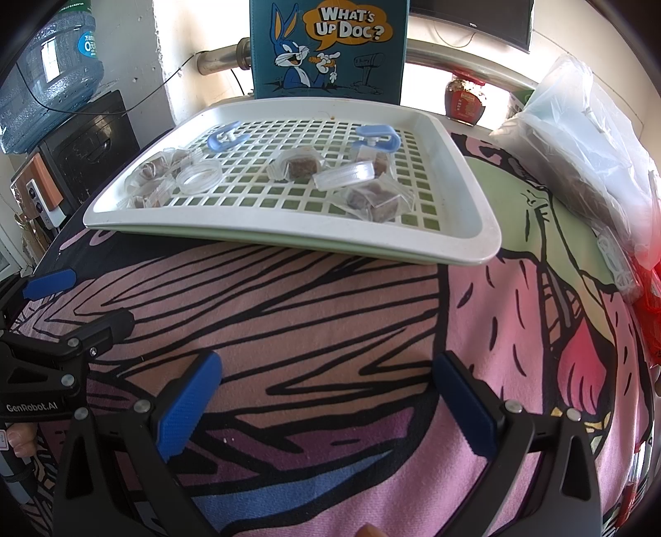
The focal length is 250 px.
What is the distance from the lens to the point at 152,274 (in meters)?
0.145

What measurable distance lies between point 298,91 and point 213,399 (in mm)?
452

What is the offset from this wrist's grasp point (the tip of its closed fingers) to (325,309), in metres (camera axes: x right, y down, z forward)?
(-0.002, -0.021, 0.002)

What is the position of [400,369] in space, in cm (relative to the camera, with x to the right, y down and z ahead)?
(3.5, 4.3, 11.0)

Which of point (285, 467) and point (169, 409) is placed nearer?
point (169, 409)

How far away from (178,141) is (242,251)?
21.1 centimetres

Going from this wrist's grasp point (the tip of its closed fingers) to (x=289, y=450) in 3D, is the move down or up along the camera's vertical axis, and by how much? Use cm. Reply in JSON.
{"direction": "down", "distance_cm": 3.6}

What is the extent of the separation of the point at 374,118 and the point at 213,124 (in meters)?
0.220

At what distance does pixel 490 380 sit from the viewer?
0.102m

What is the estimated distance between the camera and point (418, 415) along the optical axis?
0.097 metres

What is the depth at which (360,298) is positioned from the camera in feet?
0.442

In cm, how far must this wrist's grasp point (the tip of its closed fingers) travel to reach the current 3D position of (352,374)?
2.3

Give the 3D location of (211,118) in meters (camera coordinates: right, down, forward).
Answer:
(-0.163, -0.226, 0.278)

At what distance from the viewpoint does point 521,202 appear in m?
0.198

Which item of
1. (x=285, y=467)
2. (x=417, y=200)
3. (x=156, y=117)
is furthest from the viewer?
(x=156, y=117)

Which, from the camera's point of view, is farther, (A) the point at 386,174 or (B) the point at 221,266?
(A) the point at 386,174

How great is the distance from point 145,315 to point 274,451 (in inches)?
4.34

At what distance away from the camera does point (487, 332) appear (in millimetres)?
119

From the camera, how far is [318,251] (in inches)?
6.09

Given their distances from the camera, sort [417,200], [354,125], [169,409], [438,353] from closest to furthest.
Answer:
1. [169,409]
2. [438,353]
3. [417,200]
4. [354,125]

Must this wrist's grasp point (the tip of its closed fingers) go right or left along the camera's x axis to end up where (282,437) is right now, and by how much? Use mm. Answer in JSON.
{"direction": "left", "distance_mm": 20}

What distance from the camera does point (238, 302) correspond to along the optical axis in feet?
0.437

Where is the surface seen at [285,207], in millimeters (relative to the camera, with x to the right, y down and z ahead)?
(-28, -48, 162)

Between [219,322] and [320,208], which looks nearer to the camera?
[219,322]

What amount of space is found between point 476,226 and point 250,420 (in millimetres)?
155

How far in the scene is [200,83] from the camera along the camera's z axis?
0.391 m

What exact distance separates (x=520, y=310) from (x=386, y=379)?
0.101 meters
